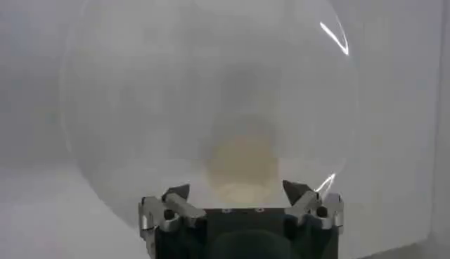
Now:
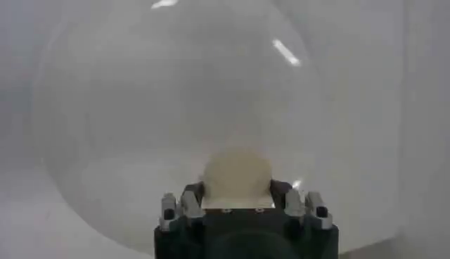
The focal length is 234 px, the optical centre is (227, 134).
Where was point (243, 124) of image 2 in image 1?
[284, 108]
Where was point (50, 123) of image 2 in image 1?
[77, 96]
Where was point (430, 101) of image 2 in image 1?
out of view
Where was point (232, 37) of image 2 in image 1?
[277, 10]
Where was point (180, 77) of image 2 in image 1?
[219, 52]
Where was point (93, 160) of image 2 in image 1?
[121, 140]
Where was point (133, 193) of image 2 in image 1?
[164, 180]
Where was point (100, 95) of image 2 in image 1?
[132, 67]
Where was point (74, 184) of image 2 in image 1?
[101, 166]
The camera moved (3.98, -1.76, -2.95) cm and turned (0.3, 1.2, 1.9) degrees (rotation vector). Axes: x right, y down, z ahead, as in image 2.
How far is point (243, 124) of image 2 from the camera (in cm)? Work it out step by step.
Same point in image 1: (284, 108)
Lens distortion: small
With the camera's turn undone = (284, 108) rotated by (-0.3, -1.2, -1.9) degrees = (278, 108)
Shift in x = 278 - 243 = 35 px
Pixels from centre = 278 - 227 = 51 px
Depth = (focal length × move right - pixels from centre × move ahead) / shift = (234 × 3.98 - 51 × (-2.95)) / 35 = (931.32 - (-150.45)) / 35 = 1081.77 / 35 = 30.9 cm
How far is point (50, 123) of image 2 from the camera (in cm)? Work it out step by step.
Same point in image 1: (77, 96)
Lens distortion: small
With the camera's turn undone = (77, 96) rotated by (-0.3, -1.2, -1.9) degrees = (69, 102)
Shift in y = 102 - 123 = -21 px
Pixels from centre = 102 - 134 = -32 px
Depth = (focal length × move down - pixels from centre × move ahead) / shift = (234 × (-1.76) - (-32) × (-2.95)) / (-21) = (-411.84 - 94.4) / (-21) = -506.24 / (-21) = 24.1 cm
